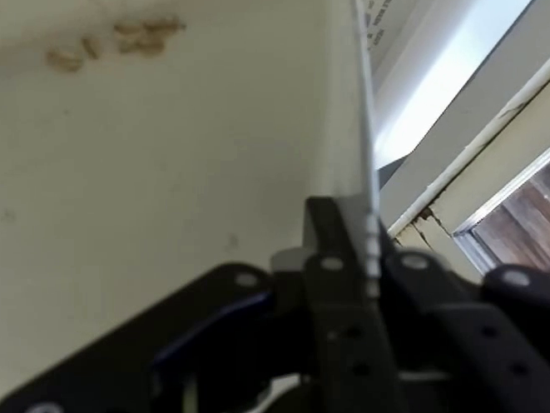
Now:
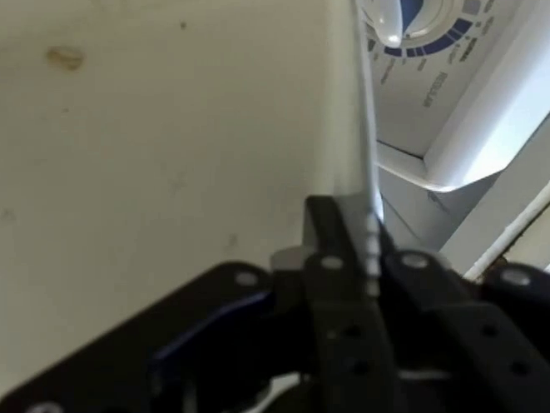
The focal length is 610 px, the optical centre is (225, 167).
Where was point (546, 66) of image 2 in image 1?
[434, 74]
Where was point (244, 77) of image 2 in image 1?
[72, 182]
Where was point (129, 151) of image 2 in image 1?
out of view
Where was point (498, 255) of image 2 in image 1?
[423, 207]
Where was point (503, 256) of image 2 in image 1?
[429, 208]
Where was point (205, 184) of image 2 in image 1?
[43, 279]
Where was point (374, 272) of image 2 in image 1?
on the gripper
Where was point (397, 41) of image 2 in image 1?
hidden
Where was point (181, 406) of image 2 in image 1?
on the gripper
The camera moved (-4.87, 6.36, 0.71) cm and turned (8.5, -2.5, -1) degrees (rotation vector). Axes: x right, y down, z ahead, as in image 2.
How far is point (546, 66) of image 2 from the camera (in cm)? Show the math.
Same point in image 1: (434, 74)
Lens distortion: small
Corrected for the turn = (434, 74) rotated by (-8.5, 2.5, 1) degrees = (463, 168)
Disparity in y = 168 - 66 = 102 px
Pixels from centre = 168 - 167 = 1 px
Depth = (focal length * move down - pixels from centre * move ahead) / disparity = (610 * 6.36 - 1 * 0.71) / 102 = (3879.6 - 0.71) / 102 = 3878.89 / 102 = 38.0 cm
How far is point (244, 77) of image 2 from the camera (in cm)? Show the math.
Same point in image 1: (72, 182)
Lens distortion: small
Corrected for the turn = (72, 182) rotated by (-8.5, 2.5, 1) degrees = (97, 270)
Disparity in y = 270 - 77 = 193 px
Pixels from centre = 270 - 167 = 103 px
Depth = (focal length * move down - pixels from centre * move ahead) / disparity = (610 * 6.36 - 103 * 0.71) / 193 = (3879.6 - 73.13) / 193 = 3806.47 / 193 = 19.7 cm
